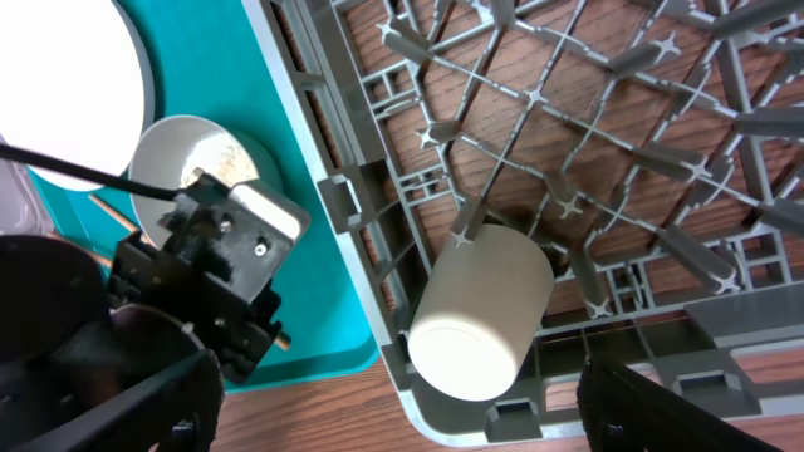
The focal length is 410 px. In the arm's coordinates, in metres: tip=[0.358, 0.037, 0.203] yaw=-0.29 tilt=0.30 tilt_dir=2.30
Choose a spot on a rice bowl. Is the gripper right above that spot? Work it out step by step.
Rice bowl: pixel (189, 143)
Going straight down, the gripper lands at: (460, 233)
Offset right in the image ≈ -0.234 m
Offset up in the image ≈ 0.033 m
Image right, in the arm's axes = (cos(yaw), sin(yaw)) = (cos(-0.29), sin(-0.29)) = (0.958, -0.286)
Image up, in the arm's axes = (-sin(yaw), cos(yaw)) = (0.286, 0.958)
Move = offset right × image right + offset up × image up = -0.234 × (0.958, -0.286) + 0.033 × (0.286, 0.958) = (-0.215, 0.099) m
Goal = tip + move = (0.358, 0.037) + (-0.215, 0.099) = (0.143, 0.136) m
Length of the move = √((-0.215)² + 0.099²) = 0.237 m
Lined up (within 0.02 m)? 0.237 ≥ 0.02, so no
